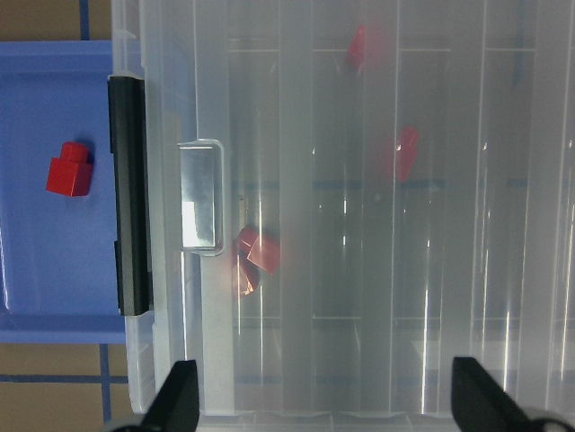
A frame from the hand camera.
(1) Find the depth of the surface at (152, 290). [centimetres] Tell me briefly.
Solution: The range from the camera to the surface at (152, 290) is 31.2 cm.
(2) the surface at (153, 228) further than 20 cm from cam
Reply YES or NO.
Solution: YES
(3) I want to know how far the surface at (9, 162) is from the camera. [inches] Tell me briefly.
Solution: In camera coordinates, the surface at (9, 162) has a depth of 18.5 in.
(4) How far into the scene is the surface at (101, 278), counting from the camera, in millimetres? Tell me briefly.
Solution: Measured from the camera, the surface at (101, 278) is 483 mm away.
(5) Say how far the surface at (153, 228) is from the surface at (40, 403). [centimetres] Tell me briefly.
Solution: The straight-line distance between the surface at (153, 228) and the surface at (40, 403) is 35.7 cm.
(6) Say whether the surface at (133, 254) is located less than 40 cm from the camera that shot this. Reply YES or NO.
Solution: YES
